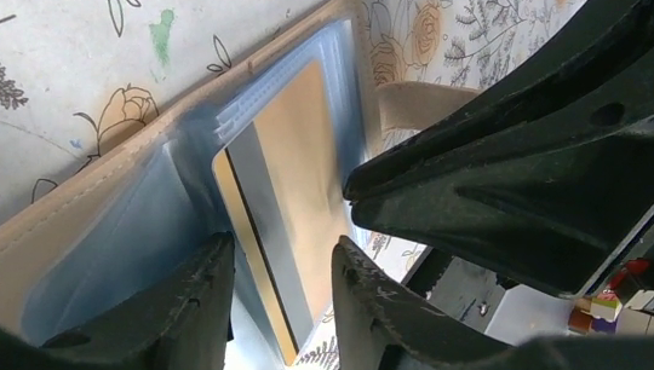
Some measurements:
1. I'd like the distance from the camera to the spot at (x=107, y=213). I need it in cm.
11.5
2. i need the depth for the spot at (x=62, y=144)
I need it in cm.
10.5
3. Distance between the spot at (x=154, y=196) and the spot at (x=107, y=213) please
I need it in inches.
0.5
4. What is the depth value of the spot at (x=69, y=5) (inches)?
3.9
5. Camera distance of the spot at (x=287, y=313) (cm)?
17.2
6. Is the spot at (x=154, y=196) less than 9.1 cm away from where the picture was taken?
No
